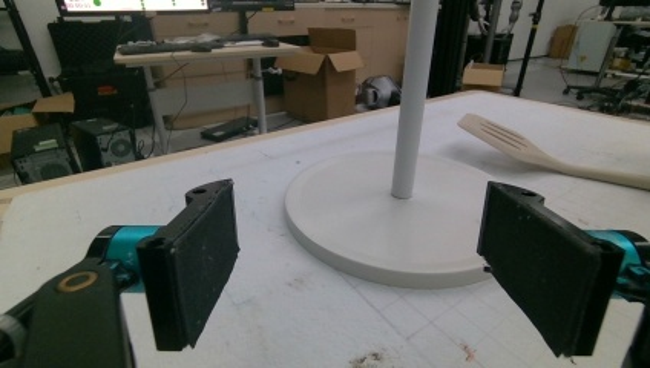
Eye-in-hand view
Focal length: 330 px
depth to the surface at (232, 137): 2.30 metres
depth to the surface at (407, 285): 0.22 metres
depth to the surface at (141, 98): 2.36 metres
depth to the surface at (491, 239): 0.10 metres
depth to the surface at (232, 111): 2.50 metres
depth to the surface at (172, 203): 0.32 metres
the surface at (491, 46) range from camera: 3.40 metres
